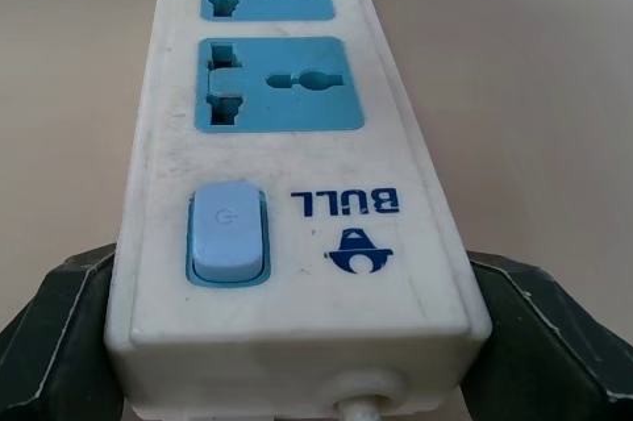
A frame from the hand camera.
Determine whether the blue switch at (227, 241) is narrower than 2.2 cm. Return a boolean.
True
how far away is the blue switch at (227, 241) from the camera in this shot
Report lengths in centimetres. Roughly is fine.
It's roughly 7 cm from the lens.
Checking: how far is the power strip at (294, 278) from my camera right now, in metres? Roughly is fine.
That's 0.07 m.
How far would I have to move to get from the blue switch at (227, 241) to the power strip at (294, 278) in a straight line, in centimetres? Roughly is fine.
The distance is about 1 cm.
